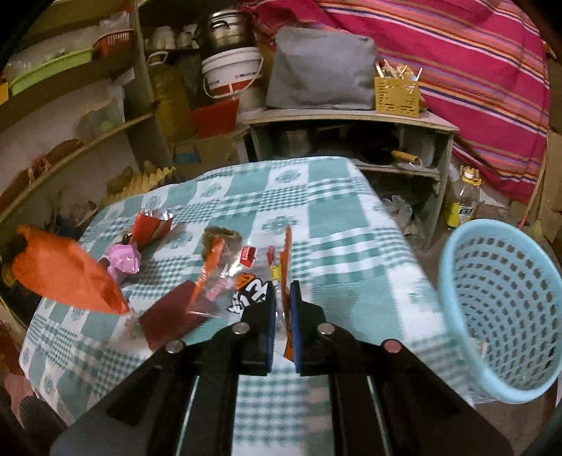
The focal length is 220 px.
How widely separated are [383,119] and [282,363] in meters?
0.70

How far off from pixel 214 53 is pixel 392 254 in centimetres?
104.9

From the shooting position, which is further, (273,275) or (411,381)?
(273,275)

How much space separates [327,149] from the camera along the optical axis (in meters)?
0.88

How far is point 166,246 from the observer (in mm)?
307

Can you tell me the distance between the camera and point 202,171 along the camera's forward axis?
0.80 meters

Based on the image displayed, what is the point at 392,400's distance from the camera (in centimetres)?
4.3

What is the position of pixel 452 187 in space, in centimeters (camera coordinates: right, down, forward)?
(83.2, -20.7, 80.0)

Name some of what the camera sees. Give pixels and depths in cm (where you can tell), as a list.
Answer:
- dark red card (172, 312): 19.6 cm
- clear printed wrapper (246, 288)
- red foil packet (151, 225): 28.1 cm
- pink wrapper (123, 261): 22.5 cm
- blue perforated basket (502, 309)

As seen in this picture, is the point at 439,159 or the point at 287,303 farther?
the point at 439,159

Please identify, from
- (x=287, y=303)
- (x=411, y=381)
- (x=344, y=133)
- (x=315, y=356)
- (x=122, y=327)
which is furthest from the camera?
(x=344, y=133)

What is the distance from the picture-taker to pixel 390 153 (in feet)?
2.11

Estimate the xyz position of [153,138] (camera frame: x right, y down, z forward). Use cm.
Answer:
(-54.6, -39.2, 74.0)

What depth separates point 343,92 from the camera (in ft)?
2.09

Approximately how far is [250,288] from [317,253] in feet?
0.43

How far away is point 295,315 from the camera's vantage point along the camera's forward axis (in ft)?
0.29

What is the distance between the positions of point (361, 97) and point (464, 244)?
64.0cm

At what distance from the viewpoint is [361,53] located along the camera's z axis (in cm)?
51.9
